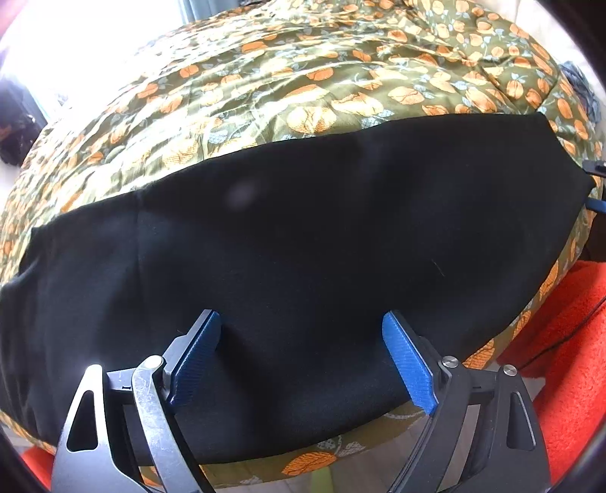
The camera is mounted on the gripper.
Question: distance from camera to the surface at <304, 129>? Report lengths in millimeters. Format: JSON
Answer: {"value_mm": 166}

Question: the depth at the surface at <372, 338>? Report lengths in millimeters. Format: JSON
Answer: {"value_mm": 111}

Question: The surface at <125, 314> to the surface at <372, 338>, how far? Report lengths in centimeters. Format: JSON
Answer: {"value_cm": 15}

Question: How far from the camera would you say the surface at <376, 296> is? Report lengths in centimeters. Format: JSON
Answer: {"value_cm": 12}

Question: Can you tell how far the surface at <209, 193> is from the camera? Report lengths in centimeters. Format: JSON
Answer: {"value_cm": 15}

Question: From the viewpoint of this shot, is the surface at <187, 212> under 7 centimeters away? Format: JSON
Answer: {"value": false}

